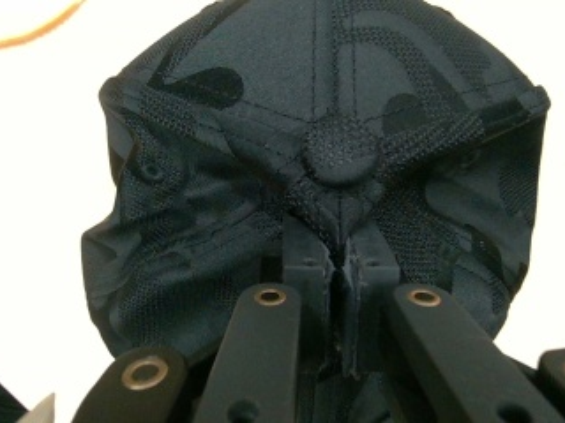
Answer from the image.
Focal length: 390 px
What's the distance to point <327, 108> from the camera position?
approx. 9.7 cm
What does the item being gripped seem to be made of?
Dark patterned fabric
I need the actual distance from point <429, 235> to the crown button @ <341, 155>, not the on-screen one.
approx. 4.0 cm
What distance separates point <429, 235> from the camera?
approx. 11.1 cm
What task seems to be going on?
Picking up or moving a cap
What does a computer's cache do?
It keeps frequently used data close at hand so it can be accessed faster.
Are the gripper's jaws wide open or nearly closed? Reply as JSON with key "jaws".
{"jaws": "nearly closed"}
